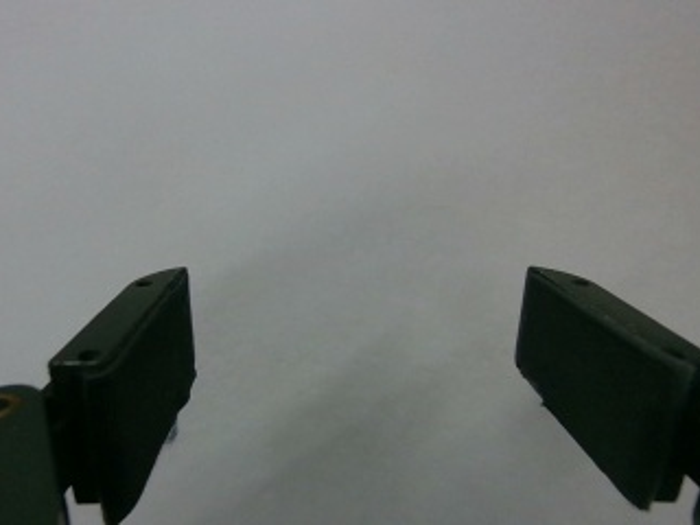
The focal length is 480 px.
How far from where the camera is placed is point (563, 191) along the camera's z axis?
0.17 metres

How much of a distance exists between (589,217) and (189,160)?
15.0cm

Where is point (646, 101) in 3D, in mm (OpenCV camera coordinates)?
(109, -60, 182)

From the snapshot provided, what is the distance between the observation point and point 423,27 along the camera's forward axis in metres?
0.22

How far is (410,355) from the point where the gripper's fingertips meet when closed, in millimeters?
36

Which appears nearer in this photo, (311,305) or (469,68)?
(311,305)

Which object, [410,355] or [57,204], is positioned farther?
[57,204]

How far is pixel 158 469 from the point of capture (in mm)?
130

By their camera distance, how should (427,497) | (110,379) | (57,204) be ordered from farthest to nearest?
(57,204) → (427,497) → (110,379)

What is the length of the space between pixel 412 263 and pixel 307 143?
0.07 metres

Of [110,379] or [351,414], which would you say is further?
[351,414]

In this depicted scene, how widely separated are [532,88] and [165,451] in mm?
186

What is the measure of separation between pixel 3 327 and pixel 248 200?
0.319ft

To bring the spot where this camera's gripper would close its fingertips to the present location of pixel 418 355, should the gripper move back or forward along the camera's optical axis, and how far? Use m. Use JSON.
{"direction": "forward", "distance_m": 0.026}

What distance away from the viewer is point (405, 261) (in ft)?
0.52

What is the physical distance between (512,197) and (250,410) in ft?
0.36

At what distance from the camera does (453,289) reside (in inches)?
5.90

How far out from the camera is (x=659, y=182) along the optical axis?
0.534 feet

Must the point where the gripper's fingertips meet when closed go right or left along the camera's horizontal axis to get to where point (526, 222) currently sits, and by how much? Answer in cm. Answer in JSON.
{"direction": "right", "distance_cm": 5.6}

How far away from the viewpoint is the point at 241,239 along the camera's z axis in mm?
169

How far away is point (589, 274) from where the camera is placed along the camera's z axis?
0.15 metres

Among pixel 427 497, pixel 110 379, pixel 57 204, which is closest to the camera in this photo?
pixel 110 379

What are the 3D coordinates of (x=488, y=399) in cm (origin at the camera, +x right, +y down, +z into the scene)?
(3.8, 3.7, 13.2)

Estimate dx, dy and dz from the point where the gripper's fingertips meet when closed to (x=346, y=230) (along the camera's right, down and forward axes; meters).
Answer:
(-0.004, -0.019, 0.052)

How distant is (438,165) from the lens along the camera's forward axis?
17.7 cm

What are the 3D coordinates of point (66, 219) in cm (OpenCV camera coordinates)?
(-11.3, -1.7, 18.2)

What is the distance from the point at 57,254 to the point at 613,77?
225 mm
